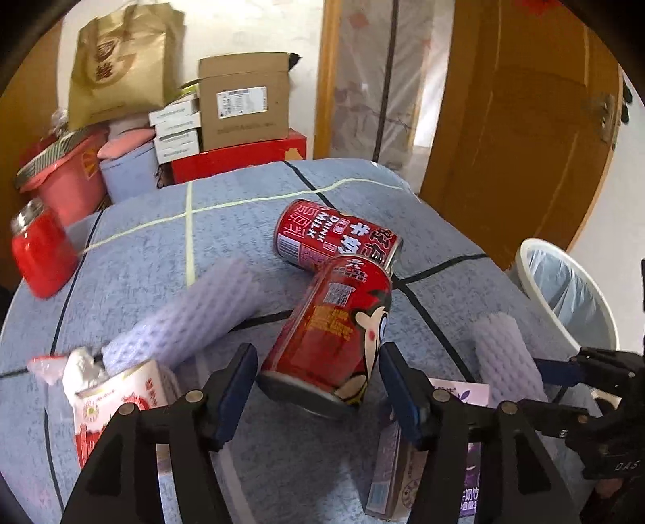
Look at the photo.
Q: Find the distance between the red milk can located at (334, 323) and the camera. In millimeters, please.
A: 109 mm
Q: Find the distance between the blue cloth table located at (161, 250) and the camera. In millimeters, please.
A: 205 mm
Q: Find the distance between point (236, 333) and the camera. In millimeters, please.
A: 152 mm
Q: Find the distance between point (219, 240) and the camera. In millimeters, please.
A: 217 mm
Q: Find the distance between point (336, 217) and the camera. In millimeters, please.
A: 167 mm
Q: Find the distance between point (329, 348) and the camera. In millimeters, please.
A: 101 mm
